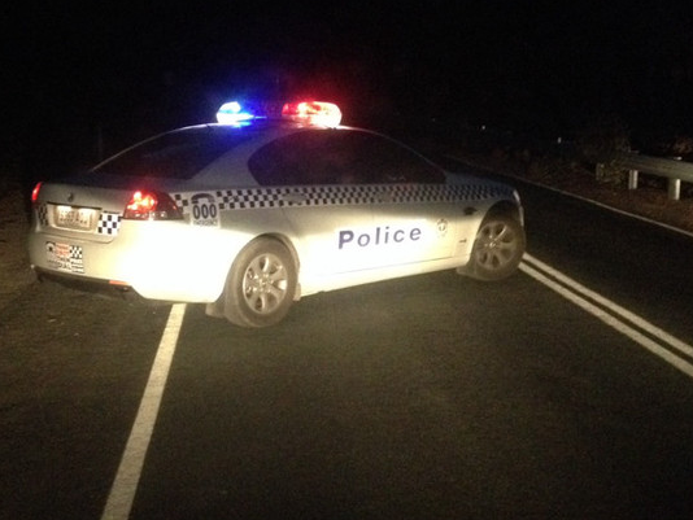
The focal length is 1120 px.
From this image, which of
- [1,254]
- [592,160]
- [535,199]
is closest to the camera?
[1,254]

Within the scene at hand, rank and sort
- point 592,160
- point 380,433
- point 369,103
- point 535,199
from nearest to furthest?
point 380,433 → point 535,199 → point 592,160 → point 369,103

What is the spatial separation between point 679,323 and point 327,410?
12.5 feet

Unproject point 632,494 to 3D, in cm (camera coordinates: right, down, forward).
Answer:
(128, 105, 523)

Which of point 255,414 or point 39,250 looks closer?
point 255,414

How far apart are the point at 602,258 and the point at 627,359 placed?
4.71 metres

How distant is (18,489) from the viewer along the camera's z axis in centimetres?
496

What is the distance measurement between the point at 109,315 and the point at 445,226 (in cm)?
299

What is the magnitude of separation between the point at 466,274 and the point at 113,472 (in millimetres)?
5638

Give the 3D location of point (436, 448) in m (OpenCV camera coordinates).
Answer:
(0.44, 0.94, 5.71)

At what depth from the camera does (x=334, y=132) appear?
8.96 meters

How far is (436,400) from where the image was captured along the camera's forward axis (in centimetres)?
653

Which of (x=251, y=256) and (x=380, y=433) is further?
(x=251, y=256)

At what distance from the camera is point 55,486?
501 centimetres

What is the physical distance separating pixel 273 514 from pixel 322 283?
381cm

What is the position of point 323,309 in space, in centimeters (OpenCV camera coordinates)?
(-18, 39, 896)

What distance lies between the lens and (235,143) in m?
8.18

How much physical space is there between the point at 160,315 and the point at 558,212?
31.7ft

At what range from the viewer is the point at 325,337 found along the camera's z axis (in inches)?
313

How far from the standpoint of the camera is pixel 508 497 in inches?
201

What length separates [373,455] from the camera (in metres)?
5.55

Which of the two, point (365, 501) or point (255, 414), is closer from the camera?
point (365, 501)

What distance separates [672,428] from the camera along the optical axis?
20.4 ft
